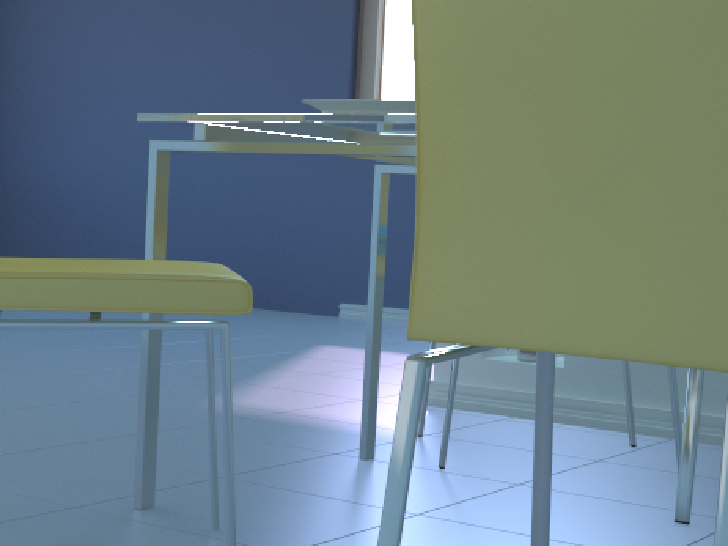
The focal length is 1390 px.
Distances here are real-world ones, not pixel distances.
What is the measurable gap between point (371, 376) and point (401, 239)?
136 inches

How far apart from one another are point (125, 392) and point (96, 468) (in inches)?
38.7

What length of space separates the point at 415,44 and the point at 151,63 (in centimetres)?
556

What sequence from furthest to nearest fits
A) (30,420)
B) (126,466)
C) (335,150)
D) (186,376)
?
(186,376) → (30,420) → (126,466) → (335,150)

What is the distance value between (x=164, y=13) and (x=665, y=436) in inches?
170

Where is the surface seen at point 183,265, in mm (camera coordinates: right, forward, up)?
(-240, 1843, 10)

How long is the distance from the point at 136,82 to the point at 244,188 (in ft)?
2.83

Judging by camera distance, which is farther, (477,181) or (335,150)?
(335,150)

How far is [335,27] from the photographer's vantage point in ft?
20.4

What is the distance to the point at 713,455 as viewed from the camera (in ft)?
9.54

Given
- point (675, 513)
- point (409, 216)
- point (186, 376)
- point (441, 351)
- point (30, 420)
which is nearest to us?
point (441, 351)

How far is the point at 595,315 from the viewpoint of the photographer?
134 cm

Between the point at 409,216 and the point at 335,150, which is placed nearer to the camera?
the point at 335,150

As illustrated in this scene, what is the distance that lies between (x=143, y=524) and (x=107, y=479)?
1.09ft

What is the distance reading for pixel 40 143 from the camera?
7.22m

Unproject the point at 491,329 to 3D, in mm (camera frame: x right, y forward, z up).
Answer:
(127, 1393, -56)

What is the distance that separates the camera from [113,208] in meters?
6.95

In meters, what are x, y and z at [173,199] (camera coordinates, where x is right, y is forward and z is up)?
(-0.92, 6.74, 0.36)

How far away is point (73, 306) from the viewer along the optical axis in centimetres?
156

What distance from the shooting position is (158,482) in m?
2.30

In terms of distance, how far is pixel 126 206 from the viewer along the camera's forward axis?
22.7 feet

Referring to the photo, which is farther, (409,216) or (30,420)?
(409,216)

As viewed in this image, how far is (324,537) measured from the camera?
6.48 feet
